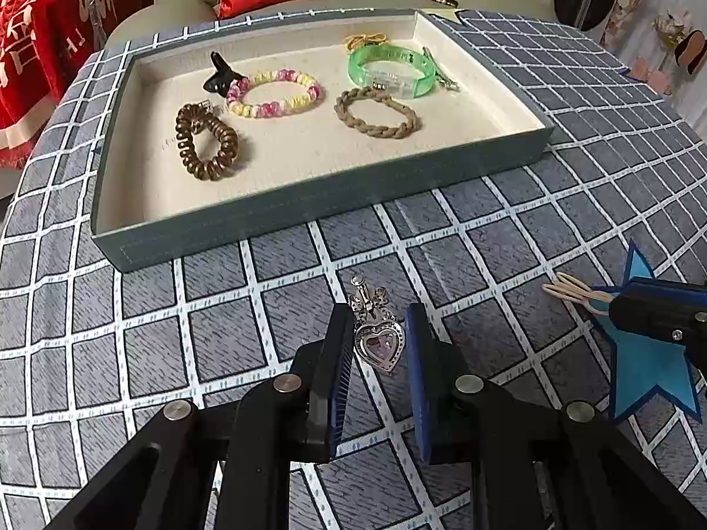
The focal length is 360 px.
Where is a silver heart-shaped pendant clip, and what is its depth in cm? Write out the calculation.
Pixel: (379, 337)
Endpoints: (372, 288), (384, 372)
Size in the image = √((384 - 372)² + (372 - 288)²) = 85 px
True size ≈ 3.3 cm
Depth = focal length · true size / size in the image = 360 · 3.3 / 85 = 14.0 cm
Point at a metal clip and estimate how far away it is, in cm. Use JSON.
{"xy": [439, 74], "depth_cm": 29.9}
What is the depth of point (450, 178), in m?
0.219
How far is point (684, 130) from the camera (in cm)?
34.7
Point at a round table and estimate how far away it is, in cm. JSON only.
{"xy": [493, 230], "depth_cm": 20.7}
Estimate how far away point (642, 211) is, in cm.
23.6
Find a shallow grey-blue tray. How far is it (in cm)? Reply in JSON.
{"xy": [317, 195], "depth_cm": 18.1}
